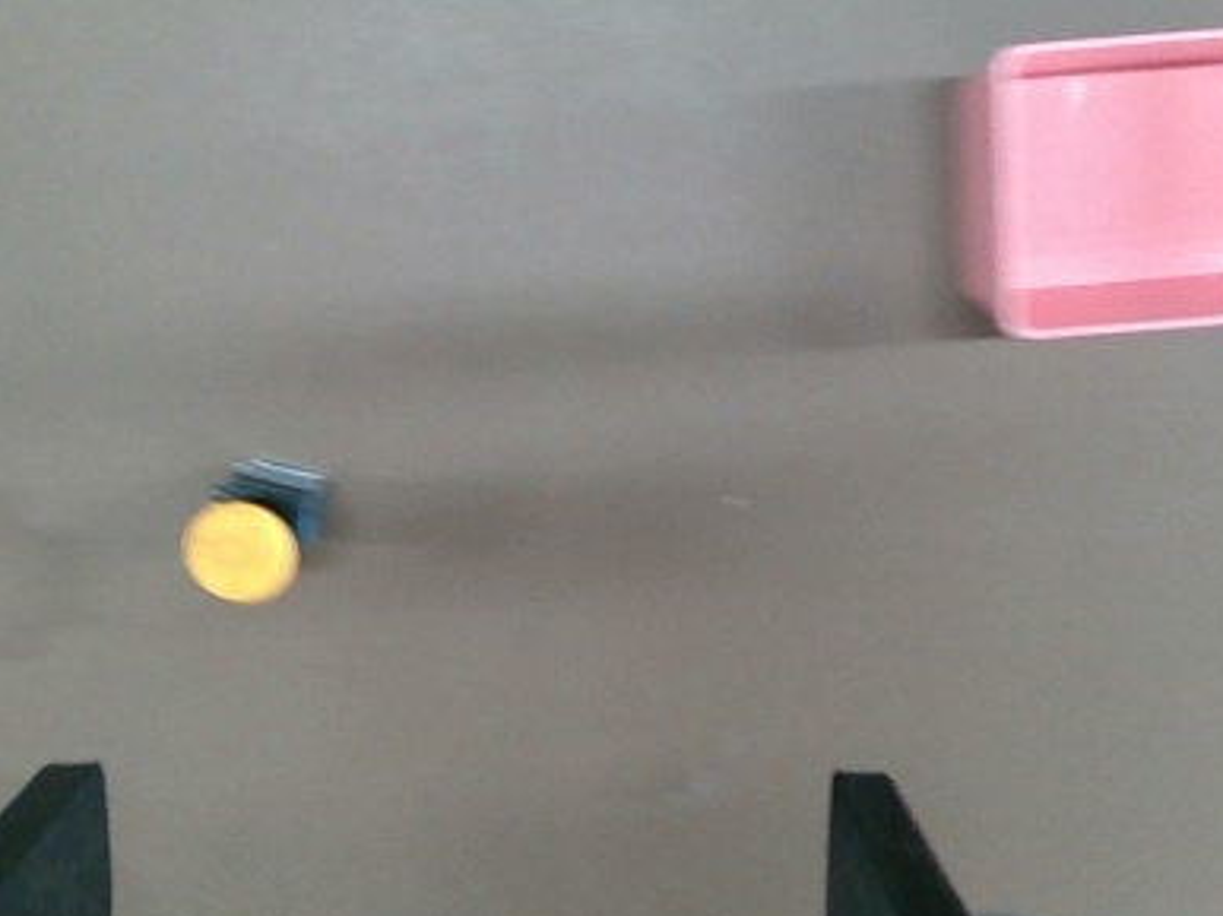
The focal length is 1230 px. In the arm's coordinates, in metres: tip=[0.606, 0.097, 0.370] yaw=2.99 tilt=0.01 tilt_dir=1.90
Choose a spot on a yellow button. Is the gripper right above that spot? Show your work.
Yellow button: pixel (242, 546)
Going straight down, the gripper lands at: (524, 387)
Gap right in the picture ≈ -0.106 m
Gap up in the picture ≈ -0.047 m
Picture right, in the arm's axes = (cos(yaw), sin(yaw)) = (cos(2.99), sin(2.99)) = (-0.989, 0.151)
Picture up, in the arm's axes = (-sin(yaw), cos(yaw)) = (-0.151, -0.989)
Move = gap right × picture right + gap up × picture up = -0.106 × (-0.989, 0.151) + (-0.047) × (-0.151, -0.989) = (0.112, 0.030) m
New position = tip + move = (0.606, 0.097) + (0.112, 0.030) = (0.718, 0.127) m
Distance to move = √(0.112² + 0.030²) = 0.116 m
Lined up (within 0.02 m)? 0.116 ≥ 0.02, so no
